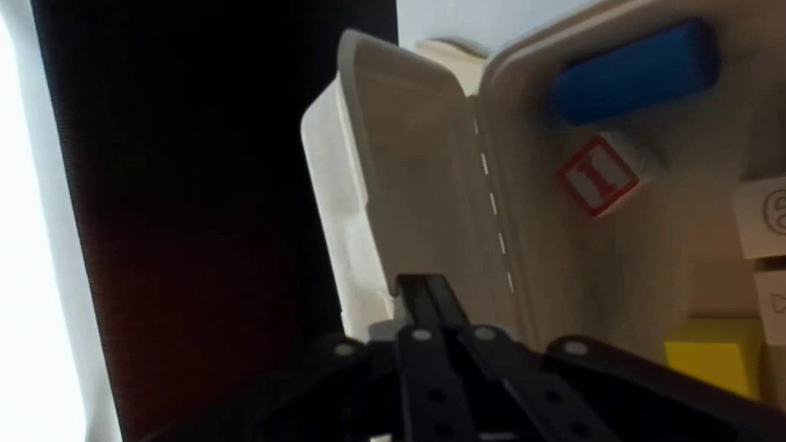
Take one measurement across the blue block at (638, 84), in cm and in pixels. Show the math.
Real size ≈ 3.0 cm
Endpoints: (624, 46), (647, 106)
Size in the image = √((647 − 624)² + (106 − 46)²) = 64 px
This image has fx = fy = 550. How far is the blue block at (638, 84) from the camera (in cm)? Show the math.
Depth = focal length × real size / size in the image = 550 × 3.0 / 64 = 25.8 cm
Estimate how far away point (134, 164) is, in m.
0.818
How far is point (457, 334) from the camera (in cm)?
13.3
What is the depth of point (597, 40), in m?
0.269
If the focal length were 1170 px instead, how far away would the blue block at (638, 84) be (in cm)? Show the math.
Depth = focal length × real size / size in the image = 1170 × 3.0 / 64 = 54.8 cm
